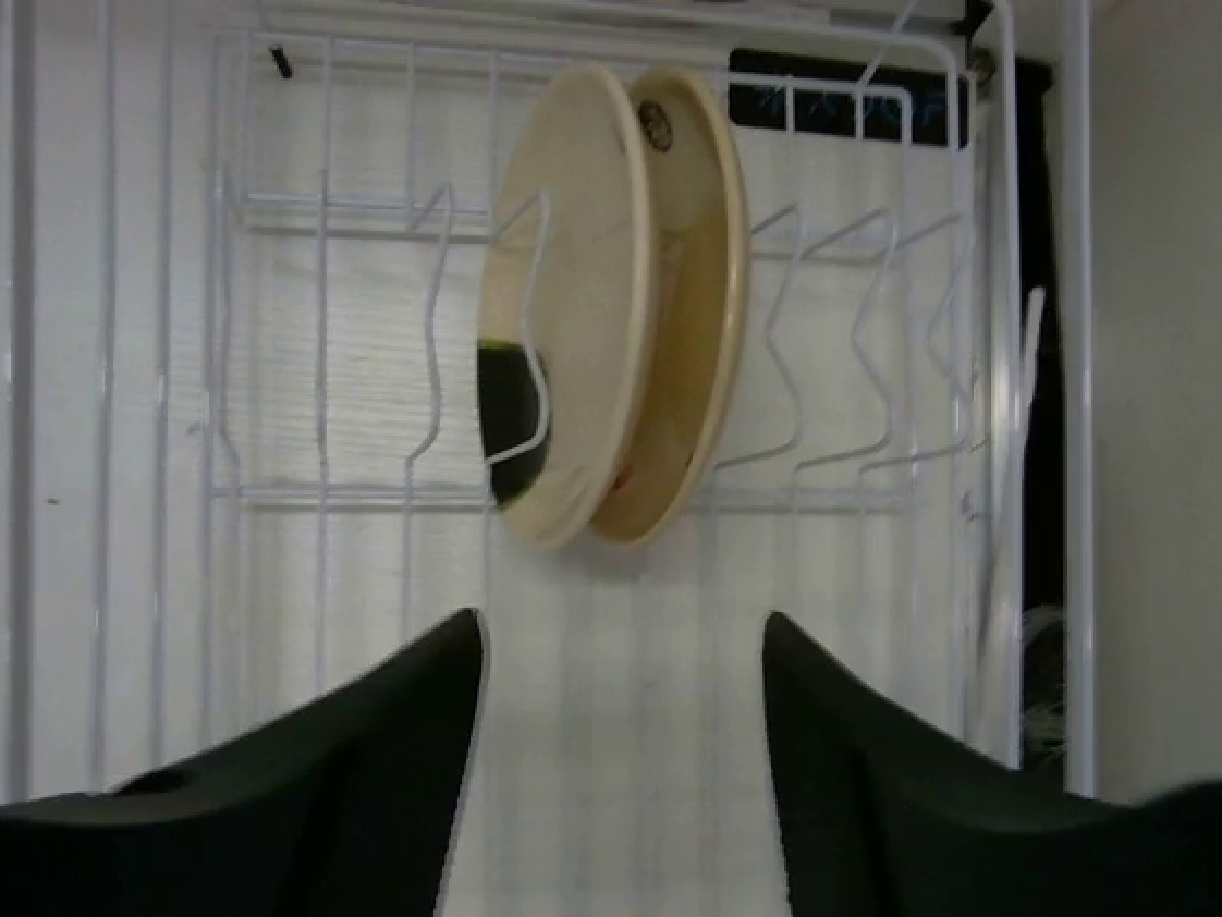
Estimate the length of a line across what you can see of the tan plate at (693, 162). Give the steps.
True size ≈ 12.3 cm
Opposite edges: (660, 531), (699, 79)
Size in the image = √((699 − 660)² + (531 − 79)²) = 454 px
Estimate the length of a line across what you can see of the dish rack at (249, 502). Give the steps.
True size ≈ 41.5 cm
Opposite edges: (9, 521), (1018, 521)
Size in the image = 1018 − 9 = 1009 px
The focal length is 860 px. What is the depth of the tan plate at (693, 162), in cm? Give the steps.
Distance = focal length × true size / size in the image = 860 × 12.3 / 454 = 23.3 cm
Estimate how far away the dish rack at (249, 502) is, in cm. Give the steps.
Distance = focal length × true size / size in the image = 860 × 41.5 / 1009 = 35.4 cm
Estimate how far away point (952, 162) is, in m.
0.374
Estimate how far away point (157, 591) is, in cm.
32.9
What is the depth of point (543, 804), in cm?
35.2
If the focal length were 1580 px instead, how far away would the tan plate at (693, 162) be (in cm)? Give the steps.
Distance = focal length × true size / size in the image = 1580 × 12.3 / 454 = 42.8 cm
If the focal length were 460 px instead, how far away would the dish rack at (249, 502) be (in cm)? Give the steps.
Distance = focal length × true size / size in the image = 460 × 41.5 / 1009 = 18.9 cm
